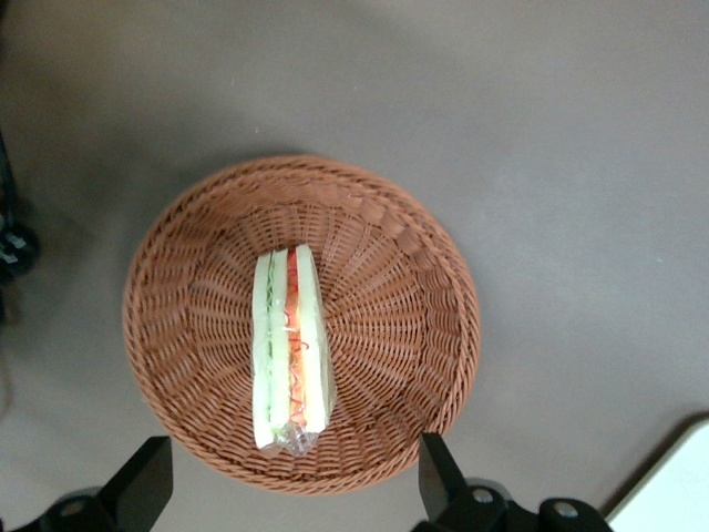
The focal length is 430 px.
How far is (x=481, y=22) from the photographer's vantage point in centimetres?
34.5

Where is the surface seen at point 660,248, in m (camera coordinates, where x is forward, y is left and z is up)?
(0.378, -0.269, 0.020)

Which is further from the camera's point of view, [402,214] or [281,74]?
[281,74]

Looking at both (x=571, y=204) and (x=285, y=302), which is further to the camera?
(x=571, y=204)

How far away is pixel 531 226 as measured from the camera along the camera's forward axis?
0.378 m

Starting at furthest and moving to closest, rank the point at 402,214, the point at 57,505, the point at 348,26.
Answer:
1. the point at 348,26
2. the point at 402,214
3. the point at 57,505

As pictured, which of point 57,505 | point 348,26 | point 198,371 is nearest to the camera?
point 57,505

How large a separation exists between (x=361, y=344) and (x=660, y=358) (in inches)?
11.06

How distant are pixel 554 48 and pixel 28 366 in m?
0.567

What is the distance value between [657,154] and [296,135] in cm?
30.7

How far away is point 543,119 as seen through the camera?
35.9 cm

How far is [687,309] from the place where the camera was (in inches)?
15.32

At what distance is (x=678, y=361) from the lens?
40.0cm

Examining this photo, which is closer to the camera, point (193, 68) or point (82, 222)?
point (193, 68)

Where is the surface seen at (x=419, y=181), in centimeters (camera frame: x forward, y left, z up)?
(37.4, -5.4, 7.8)

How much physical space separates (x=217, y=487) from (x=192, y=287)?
0.220 meters

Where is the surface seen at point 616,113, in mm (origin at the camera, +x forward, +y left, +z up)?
(355, -216, 132)

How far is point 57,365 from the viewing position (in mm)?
425

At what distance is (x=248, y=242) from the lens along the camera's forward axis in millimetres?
379

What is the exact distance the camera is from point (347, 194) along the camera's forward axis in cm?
33.9

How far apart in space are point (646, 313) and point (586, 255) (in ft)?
0.264

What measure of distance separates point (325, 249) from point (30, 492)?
41.8cm

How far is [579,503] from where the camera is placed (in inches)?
4.00
